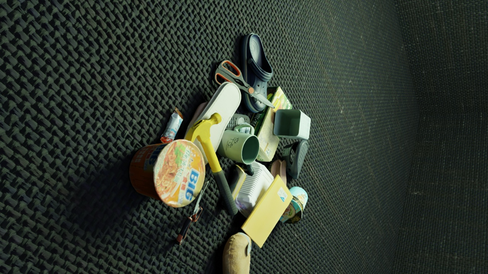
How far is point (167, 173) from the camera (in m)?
0.741
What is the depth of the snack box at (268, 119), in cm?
118.1
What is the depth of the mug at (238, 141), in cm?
100.3
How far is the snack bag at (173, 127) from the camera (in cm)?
87.1
